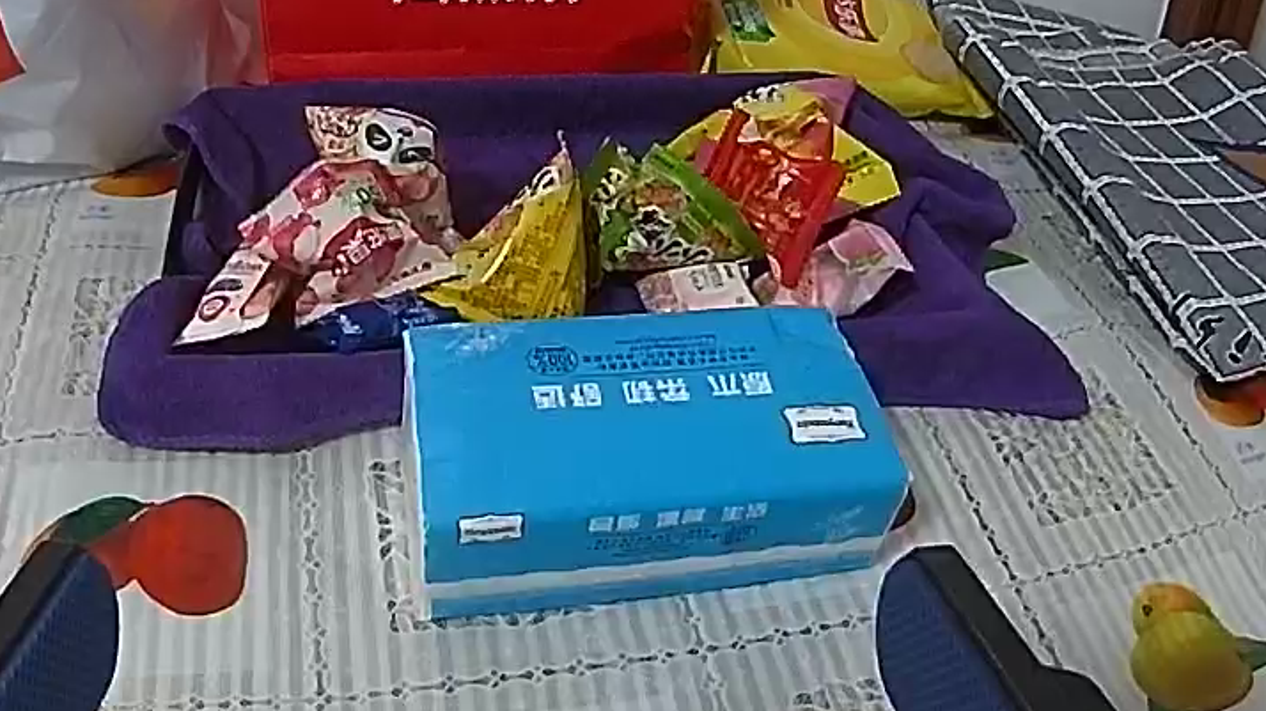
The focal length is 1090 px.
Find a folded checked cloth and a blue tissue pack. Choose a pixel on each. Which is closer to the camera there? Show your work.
Folded checked cloth: pixel (1210, 169), depth ≈ 55.4 cm
Blue tissue pack: pixel (642, 461), depth ≈ 32.0 cm
Compare the depths: 32.0 < 55.4
Closer to the camera: blue tissue pack
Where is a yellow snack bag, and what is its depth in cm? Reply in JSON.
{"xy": [846, 36], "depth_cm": 60.2}
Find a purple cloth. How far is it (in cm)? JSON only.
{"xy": [234, 390], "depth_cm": 37.9}
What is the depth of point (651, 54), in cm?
55.5
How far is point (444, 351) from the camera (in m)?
0.35
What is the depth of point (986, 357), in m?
0.41
